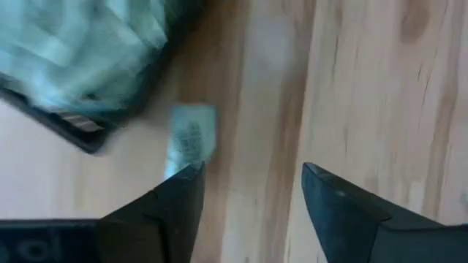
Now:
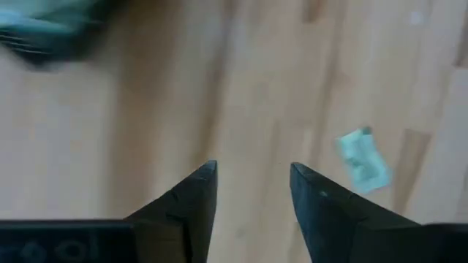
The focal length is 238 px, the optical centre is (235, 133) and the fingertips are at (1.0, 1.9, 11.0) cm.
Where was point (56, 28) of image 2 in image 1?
[107, 106]
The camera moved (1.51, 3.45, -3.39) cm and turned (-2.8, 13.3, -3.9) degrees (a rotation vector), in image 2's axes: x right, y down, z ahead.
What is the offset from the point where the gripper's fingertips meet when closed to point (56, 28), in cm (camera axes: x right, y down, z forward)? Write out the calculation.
In image 1: (107, 106)
Lens distortion: small
Without the rotation = (107, 106) rotated by (2.8, -13.3, 3.9) degrees = (26, 76)
Parallax in y = 76 - 28 = 48 px
Pixels from centre = 76 - 133 = -57 px
Depth = (focal length * move down - pixels from centre * move ahead) / parallax = (238 * 3.45 - (-57) * (-3.39)) / 48 = (821.1 - 193.23) / 48 = 627.87 / 48 = 13.1 cm
Right of the camera ≈ -10.0 cm
Down from the camera ≈ -5.9 cm
From the fingertips = (right, down, depth) - fingertips = (-10.0, -5.9, 13.1) - (1.0, 1.9, 11.0) = (-11.0, -7.8, 2.1) cm
Between the fingers? no
